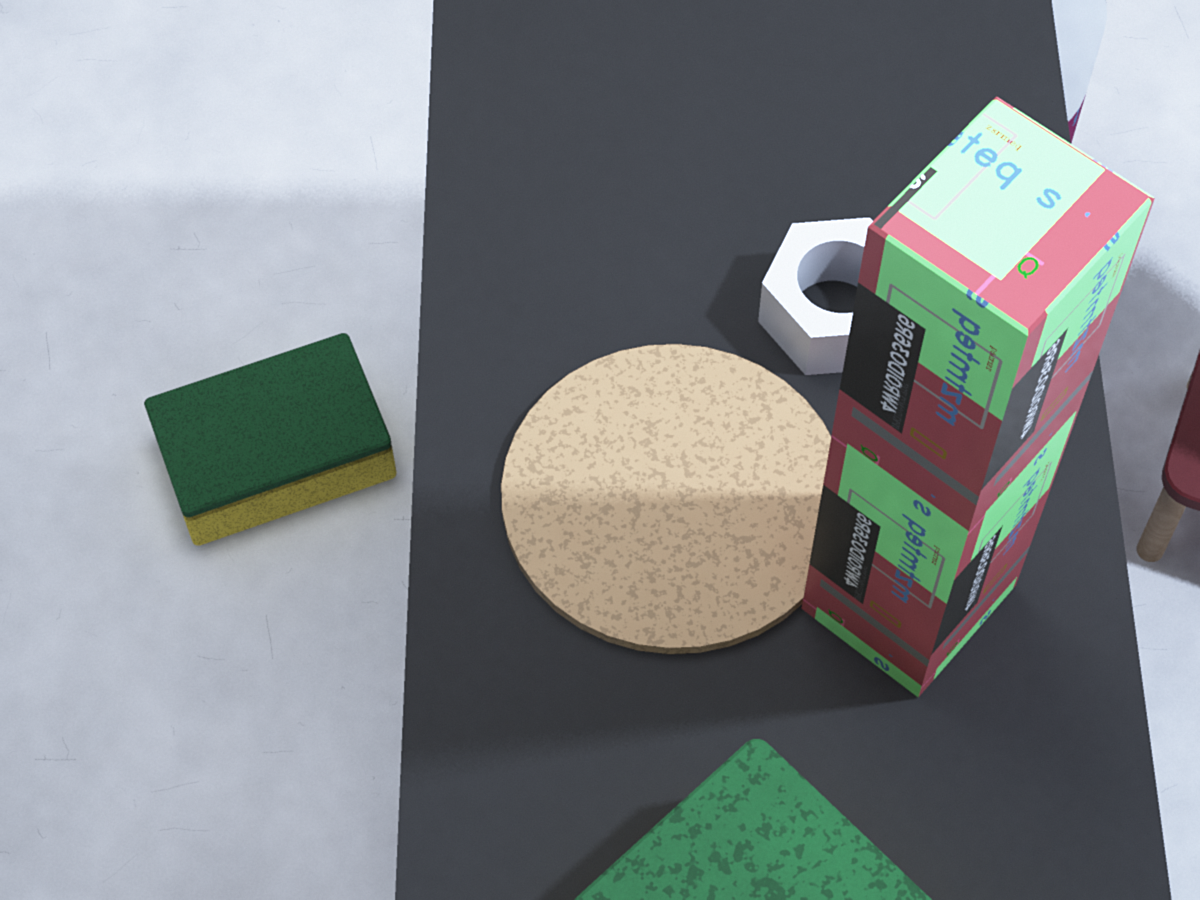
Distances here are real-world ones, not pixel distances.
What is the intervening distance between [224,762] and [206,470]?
117mm

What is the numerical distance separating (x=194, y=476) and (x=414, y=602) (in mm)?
317

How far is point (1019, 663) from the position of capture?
59.2cm

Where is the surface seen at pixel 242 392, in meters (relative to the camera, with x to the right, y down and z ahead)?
(-0.146, -0.024, 0.915)

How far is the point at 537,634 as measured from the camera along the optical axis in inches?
23.50

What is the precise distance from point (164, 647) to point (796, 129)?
14.30 inches

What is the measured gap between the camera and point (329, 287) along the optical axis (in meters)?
0.978

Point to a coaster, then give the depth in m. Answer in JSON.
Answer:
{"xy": [667, 498], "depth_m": 0.612}

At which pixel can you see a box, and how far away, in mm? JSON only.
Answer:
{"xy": [963, 385], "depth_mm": 462}

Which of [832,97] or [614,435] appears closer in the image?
[614,435]

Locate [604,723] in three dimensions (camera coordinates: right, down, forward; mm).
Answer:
(1, 71, 584)

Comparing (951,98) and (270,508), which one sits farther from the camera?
(270,508)

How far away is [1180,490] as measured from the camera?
2.797 feet

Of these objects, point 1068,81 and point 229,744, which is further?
point 229,744

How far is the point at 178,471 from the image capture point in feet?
2.944

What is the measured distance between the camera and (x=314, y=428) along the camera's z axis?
35.70 inches

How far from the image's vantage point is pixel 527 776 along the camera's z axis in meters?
0.577

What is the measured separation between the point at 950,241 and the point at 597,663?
7.58 inches

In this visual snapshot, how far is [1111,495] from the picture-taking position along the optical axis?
61.7 centimetres
